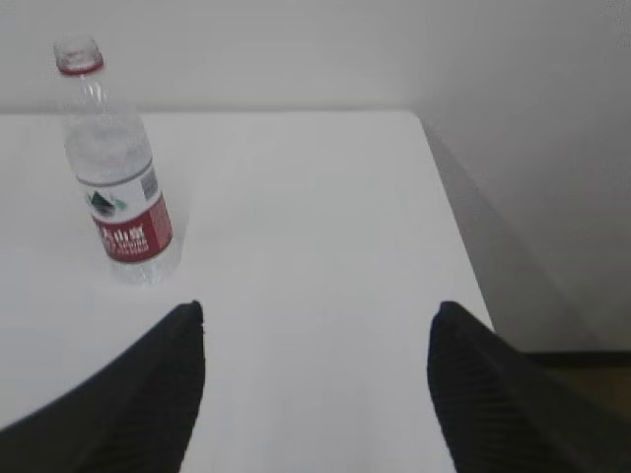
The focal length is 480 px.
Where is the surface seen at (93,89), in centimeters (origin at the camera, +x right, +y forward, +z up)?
(-16.5, 35.7, 9.5)

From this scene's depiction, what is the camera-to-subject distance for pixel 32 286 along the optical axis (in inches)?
18.60

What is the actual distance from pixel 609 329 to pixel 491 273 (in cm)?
39.7

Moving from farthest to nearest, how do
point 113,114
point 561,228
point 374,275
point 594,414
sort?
point 561,228
point 374,275
point 113,114
point 594,414

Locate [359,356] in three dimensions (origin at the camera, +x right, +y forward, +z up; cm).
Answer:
(3.6, 41.9, -11.9)

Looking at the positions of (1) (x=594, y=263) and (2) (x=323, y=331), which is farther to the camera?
(1) (x=594, y=263)

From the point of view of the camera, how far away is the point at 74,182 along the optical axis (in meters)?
0.588

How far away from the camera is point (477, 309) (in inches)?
17.98

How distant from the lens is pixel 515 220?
89.3cm

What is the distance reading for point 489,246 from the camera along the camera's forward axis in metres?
0.941

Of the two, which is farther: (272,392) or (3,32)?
(3,32)

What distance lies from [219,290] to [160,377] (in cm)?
39.2

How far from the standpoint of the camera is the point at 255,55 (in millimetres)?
662

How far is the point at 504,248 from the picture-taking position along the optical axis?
3.106 ft

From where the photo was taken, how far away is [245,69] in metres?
0.675

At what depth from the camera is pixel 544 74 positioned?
2.256 feet

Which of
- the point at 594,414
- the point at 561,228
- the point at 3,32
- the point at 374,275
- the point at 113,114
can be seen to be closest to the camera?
the point at 594,414

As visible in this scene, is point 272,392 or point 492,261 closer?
point 272,392

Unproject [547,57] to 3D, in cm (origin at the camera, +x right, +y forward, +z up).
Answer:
(31.6, 67.0, 22.1)

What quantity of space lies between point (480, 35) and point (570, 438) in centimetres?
66.7

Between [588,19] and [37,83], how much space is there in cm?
74.9

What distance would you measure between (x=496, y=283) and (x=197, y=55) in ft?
2.436

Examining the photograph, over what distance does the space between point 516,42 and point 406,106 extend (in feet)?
0.541
